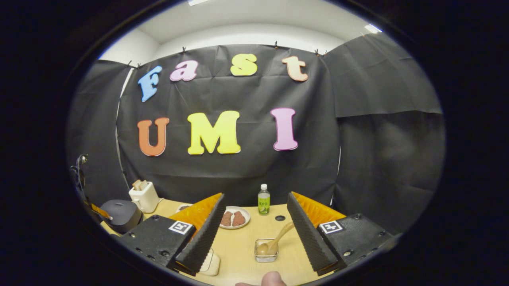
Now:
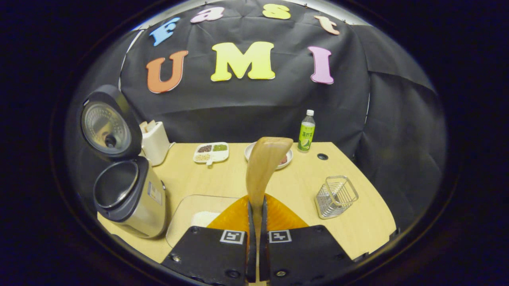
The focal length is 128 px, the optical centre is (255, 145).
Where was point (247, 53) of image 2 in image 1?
[216, 126]
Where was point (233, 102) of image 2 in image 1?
[207, 173]
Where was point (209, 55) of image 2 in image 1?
[185, 126]
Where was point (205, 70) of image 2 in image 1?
[183, 142]
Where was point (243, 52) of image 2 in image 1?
[213, 125]
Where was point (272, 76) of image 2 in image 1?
[238, 150]
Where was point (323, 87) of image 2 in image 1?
[289, 152]
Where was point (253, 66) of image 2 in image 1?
[222, 140]
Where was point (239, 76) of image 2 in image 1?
[210, 151]
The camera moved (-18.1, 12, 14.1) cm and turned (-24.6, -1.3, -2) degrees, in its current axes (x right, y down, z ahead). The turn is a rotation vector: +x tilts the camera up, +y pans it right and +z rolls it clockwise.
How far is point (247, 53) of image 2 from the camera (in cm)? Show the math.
In image 1: (216, 126)
Lens distortion: too large to triangulate
Depth by eye ≈ 53.9 cm
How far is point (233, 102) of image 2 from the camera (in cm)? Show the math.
In image 1: (207, 173)
Lens distortion: too large to triangulate
Depth by eye ≈ 67.1 cm
